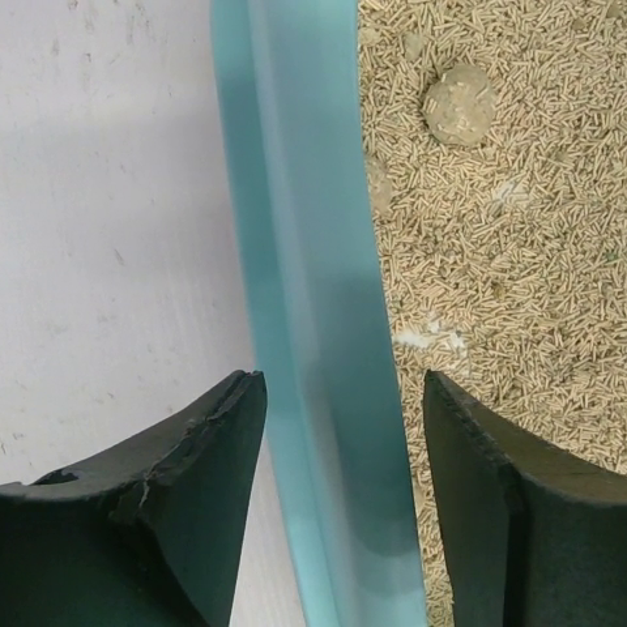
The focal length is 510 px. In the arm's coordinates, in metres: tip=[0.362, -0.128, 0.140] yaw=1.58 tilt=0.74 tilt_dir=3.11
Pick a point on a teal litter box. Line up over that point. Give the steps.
Teal litter box: at (285, 52)
Spot straight below the gripper: (340, 380)
Gap right in the image ≈ -0.012 m
Gap up in the image ≈ 0.078 m
Image right, in the arm's axes = (cos(yaw), sin(yaw)) = (cos(1.58), sin(1.58)) = (-0.009, 1.000)
Image up, in the arm's axes = (-sin(yaw), cos(yaw)) = (-1.000, -0.009)
Move = gap right × image right + gap up × image up = -0.012 × (-0.009, 1.000) + 0.078 × (-1.000, -0.009) = (-0.078, -0.013) m
Goal = tip + move = (0.362, -0.128) + (-0.078, -0.013) = (0.284, -0.141) m
Distance to move = √((-0.078)² + (-0.013)²) = 0.079 m
Lined up to begin with (within 0.02 m)? 0.079 ≥ 0.02, so no
